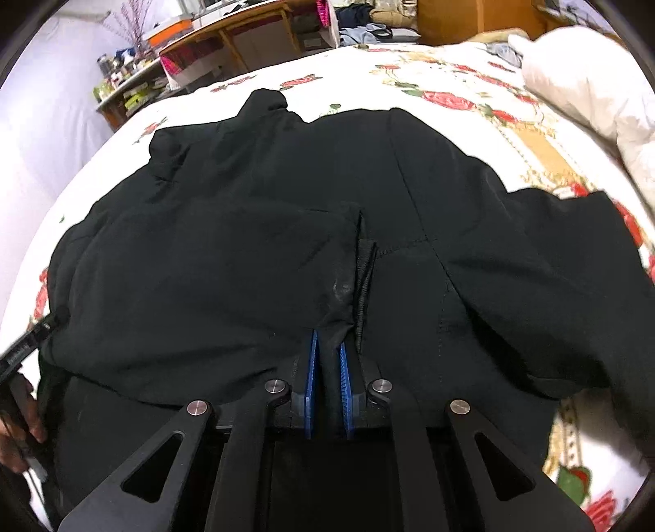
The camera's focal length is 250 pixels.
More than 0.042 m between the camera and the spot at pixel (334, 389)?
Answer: yes
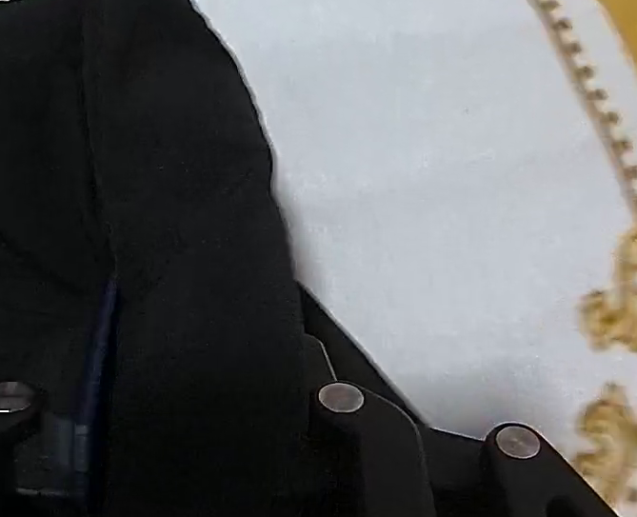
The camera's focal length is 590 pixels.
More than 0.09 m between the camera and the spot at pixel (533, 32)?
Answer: yes
